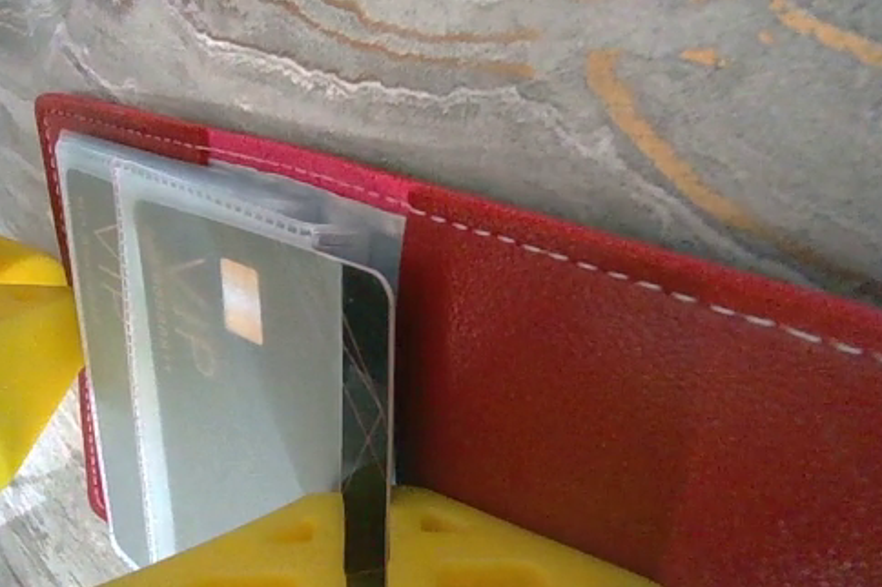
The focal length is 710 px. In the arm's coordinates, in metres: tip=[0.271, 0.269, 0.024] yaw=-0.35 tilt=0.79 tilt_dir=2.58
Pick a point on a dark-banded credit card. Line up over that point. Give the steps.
Dark-banded credit card: pixel (367, 367)
Going straight down, the gripper lands at: (420, 490)
Gap right in the picture: about 0.001 m
Gap up in the picture: about 0.024 m
Picture right, in the arm's axes = (cos(yaw), sin(yaw)) = (cos(-0.35), sin(-0.35)) = (0.939, -0.343)
Picture up, in the arm's axes = (-sin(yaw), cos(yaw)) = (0.343, 0.939)
Move = gap right * picture right + gap up * picture up = 0.001 * (0.939, -0.343) + 0.024 * (0.343, 0.939) = (0.009, 0.022) m
Goal = tip + move = (0.271, 0.269) + (0.009, 0.022) = (0.280, 0.291) m
Distance to move = sqrt(0.009^2 + 0.022^2) = 0.024 m
Lined up before the move (within 0.02 m)? 0.024 >= 0.02, so no
